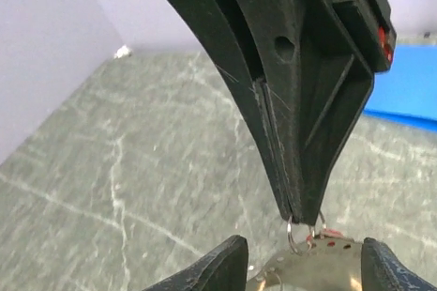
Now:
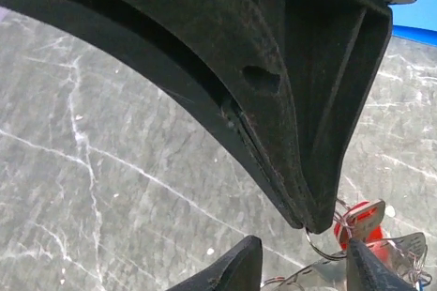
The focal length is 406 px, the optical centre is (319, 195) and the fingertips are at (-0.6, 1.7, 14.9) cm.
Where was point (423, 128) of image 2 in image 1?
[422, 201]
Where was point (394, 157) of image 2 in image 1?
[396, 226]
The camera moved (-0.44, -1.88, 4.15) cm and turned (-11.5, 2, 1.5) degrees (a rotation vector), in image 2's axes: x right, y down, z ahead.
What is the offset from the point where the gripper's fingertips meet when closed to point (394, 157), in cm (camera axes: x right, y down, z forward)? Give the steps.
Match in image 1: (396, 226)
Lens distortion: small
Without the rotation = (396, 226) rotated by (11.5, -2, -1.5) degrees = (381, 142)
Parallax in y = 142 - 157 = -15 px
Pixels from centre = 142 - 195 = -53 px
Depth = (focal length * move down - pixels from centre * move ahead) / parallax = (406 * (-1.88) - (-53) * 4.15) / (-15) = (-763.28 - (-219.95)) / (-15) = -543.33 / (-15) = 36.2 cm
Right of the camera = (x - centre x) * depth / focal length = (394 - 319) * 36.2 / 406 = 6.7 cm
Down from the camera = (y - centre y) * depth / focal length = (157 - 195) * 36.2 / 406 = -3.4 cm
From the fingertips = (right, down, depth) - fingertips = (6.7, -3.4, 36.2) - (-0.6, 1.7, 14.9) = (7.3, -5.1, 21.3) cm
Between the fingers? no
